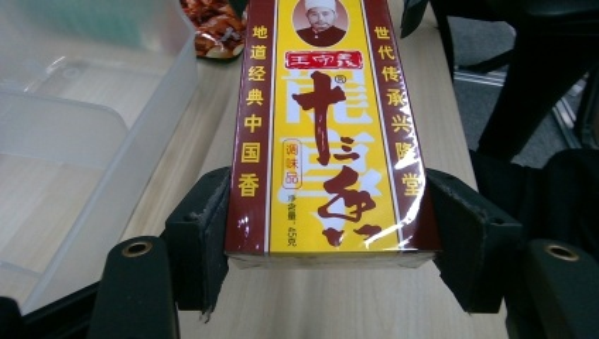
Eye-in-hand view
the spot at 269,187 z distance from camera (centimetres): 8.3
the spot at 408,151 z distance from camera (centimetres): 8.7
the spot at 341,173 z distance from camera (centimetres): 8.5
